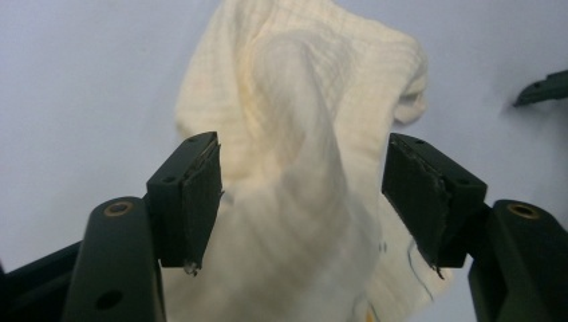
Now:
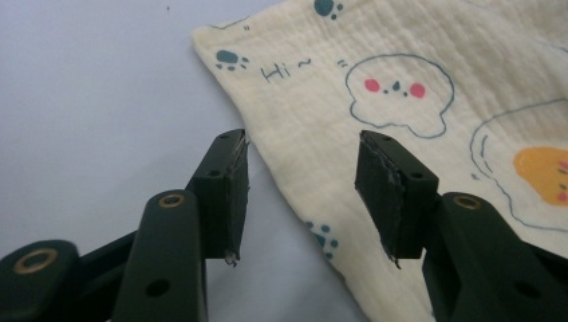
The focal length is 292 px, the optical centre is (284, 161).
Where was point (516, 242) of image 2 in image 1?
on the gripper
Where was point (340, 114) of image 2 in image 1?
hidden
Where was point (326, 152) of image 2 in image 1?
hidden
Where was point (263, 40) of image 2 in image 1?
[107, 158]
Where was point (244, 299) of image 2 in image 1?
out of view
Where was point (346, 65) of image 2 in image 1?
hidden
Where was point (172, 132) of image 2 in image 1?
hidden
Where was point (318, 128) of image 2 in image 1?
hidden
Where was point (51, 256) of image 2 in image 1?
on the gripper
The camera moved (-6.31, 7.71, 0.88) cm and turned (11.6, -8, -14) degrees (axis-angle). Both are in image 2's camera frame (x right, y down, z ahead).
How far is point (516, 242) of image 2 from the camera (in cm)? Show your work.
Same point in image 1: it moves with the camera, so can't triangulate
Estimated depth: about 5.9 cm
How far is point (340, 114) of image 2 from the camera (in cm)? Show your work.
Same point in image 1: hidden, so can't triangulate
Estimated depth: about 14.6 cm
